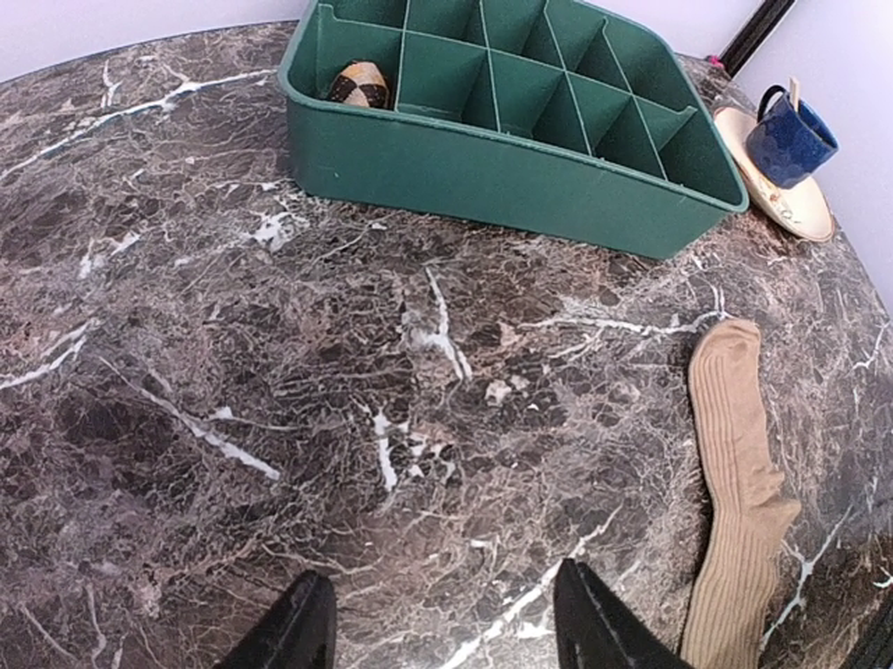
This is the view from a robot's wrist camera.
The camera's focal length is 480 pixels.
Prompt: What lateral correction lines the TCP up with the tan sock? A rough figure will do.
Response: 22 cm to the right

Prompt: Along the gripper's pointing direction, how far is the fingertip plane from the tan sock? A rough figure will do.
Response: ~13 cm

